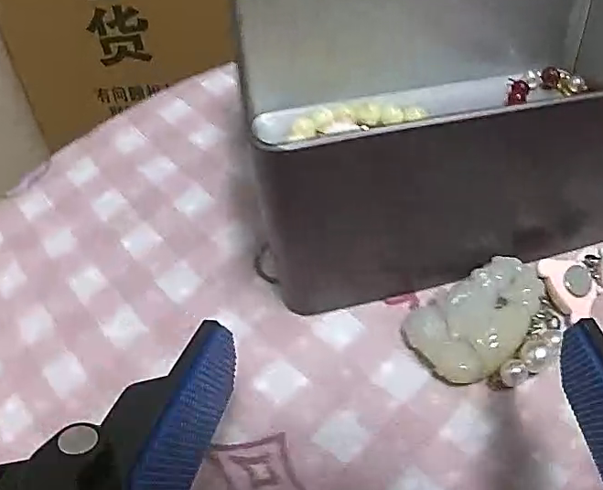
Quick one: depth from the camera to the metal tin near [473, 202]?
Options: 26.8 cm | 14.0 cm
14.0 cm
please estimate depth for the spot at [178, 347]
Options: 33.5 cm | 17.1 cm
17.1 cm
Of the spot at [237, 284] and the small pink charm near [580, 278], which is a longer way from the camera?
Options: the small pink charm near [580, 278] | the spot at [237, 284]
the spot at [237, 284]
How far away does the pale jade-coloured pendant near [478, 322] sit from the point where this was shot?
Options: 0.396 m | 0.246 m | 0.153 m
0.153 m
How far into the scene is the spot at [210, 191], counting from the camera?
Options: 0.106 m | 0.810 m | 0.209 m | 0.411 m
0.209 m
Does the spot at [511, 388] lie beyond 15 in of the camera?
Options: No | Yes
No
